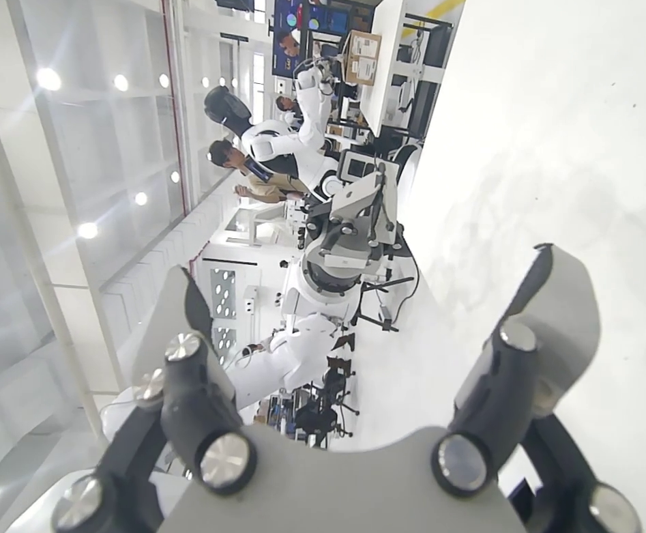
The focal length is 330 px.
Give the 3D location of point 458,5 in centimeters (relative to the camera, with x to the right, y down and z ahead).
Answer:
(90.1, -171.1, 182.3)

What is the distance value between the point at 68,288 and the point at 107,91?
2.529 meters

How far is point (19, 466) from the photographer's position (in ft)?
14.390

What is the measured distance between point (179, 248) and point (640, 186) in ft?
19.753

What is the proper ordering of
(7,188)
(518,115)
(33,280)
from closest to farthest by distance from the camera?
(518,115) → (7,188) → (33,280)

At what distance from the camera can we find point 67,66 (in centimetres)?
347.1

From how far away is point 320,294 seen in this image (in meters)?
0.355

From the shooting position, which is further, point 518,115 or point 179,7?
point 179,7

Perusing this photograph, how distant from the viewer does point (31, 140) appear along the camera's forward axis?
3197mm

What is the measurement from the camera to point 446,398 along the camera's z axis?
1.770m

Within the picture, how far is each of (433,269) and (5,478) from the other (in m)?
6.091

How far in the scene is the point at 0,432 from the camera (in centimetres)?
404.3

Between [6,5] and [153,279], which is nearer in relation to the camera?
[6,5]

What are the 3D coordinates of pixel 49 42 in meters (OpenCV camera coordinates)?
(-2.722, -2.266, 3.240)

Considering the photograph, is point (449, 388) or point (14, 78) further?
point (14, 78)

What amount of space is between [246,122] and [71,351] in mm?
4551

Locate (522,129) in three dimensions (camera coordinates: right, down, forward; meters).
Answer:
(0.200, -0.136, 0.275)

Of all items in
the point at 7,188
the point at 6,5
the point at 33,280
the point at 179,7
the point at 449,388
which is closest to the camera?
the point at 449,388

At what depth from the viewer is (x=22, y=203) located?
3544 millimetres

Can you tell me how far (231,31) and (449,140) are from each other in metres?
5.815

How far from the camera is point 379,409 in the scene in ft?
10.099

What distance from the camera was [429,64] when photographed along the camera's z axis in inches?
81.95

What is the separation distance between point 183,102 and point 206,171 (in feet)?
4.355
